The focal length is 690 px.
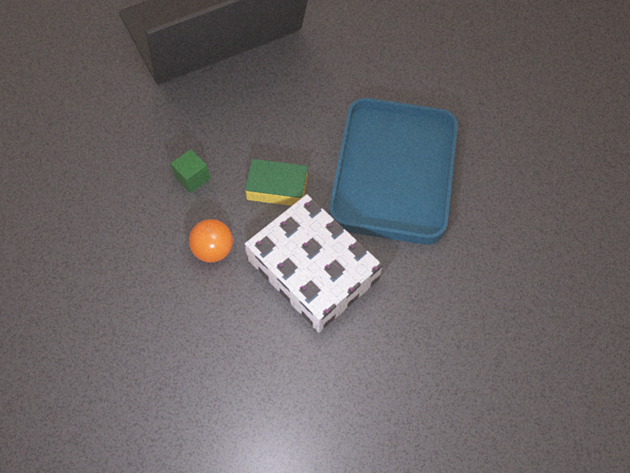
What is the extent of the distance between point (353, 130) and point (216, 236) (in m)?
0.384

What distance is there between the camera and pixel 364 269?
1196 millimetres

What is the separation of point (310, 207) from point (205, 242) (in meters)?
0.199

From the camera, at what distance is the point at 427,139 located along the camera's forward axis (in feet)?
4.595

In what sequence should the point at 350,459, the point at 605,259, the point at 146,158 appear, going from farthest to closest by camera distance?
the point at 146,158
the point at 605,259
the point at 350,459

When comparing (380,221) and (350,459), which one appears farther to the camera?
(380,221)

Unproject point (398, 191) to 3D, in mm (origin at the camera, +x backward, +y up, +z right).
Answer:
(-1343, 87, 162)

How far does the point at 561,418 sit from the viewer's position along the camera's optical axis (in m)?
1.146

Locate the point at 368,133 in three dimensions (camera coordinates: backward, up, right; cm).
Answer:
(-140.7, 21.0, 11.0)

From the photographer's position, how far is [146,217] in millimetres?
1317

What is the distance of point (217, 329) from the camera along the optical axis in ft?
3.986

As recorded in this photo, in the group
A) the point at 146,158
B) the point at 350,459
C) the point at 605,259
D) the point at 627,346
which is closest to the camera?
the point at 350,459

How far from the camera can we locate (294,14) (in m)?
1.453

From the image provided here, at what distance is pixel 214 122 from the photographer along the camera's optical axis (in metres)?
1.421

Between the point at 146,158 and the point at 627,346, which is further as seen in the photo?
the point at 146,158

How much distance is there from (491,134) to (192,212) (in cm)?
62.3

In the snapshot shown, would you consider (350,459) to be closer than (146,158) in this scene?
Yes

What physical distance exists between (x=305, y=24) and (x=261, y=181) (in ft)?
1.469

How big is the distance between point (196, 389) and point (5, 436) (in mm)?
316

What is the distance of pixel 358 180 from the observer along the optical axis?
4.446 feet

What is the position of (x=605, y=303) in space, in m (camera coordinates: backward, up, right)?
(-1.241, -0.121, 0.522)

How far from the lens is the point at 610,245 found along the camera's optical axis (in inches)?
50.99

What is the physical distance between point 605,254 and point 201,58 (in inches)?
35.17
